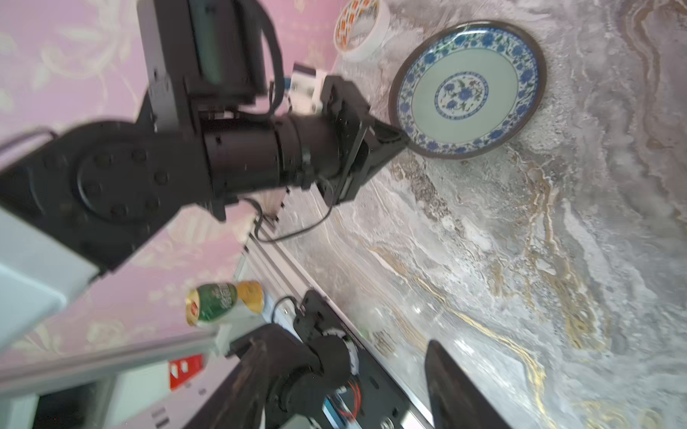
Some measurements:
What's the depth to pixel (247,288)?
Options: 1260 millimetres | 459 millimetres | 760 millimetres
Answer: 459 millimetres
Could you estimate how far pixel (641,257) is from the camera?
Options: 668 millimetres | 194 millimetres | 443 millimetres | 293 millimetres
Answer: 194 millimetres
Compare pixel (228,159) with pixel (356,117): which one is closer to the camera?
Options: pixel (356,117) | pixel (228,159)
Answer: pixel (228,159)
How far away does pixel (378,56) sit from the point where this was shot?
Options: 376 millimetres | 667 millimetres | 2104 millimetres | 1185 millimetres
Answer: 376 millimetres
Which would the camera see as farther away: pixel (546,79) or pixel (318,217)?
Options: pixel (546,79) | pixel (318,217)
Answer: pixel (318,217)
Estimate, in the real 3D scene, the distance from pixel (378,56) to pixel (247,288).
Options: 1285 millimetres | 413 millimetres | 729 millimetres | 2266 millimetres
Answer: 413 millimetres
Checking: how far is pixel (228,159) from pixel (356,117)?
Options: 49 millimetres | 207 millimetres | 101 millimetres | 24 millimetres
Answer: 101 millimetres
